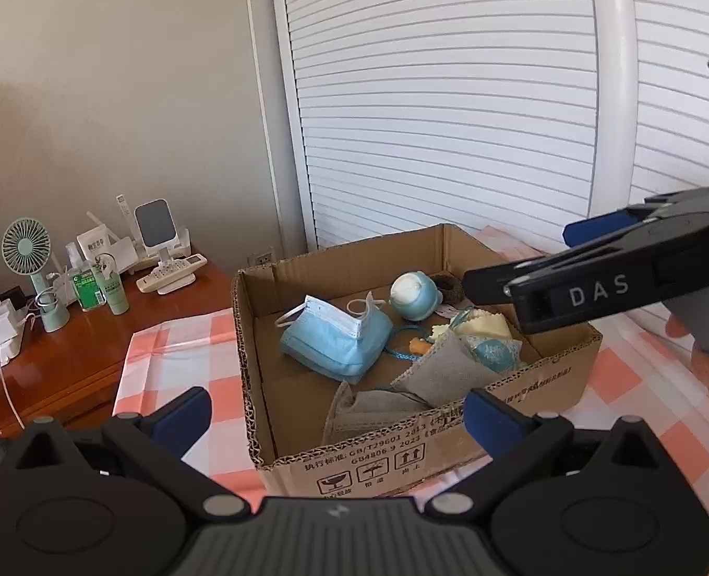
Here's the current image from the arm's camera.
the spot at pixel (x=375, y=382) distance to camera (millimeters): 308
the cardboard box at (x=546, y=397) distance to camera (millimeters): 243
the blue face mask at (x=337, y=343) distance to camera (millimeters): 303
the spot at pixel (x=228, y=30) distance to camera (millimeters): 741
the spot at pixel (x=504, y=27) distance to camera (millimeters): 417
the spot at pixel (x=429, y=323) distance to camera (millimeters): 375
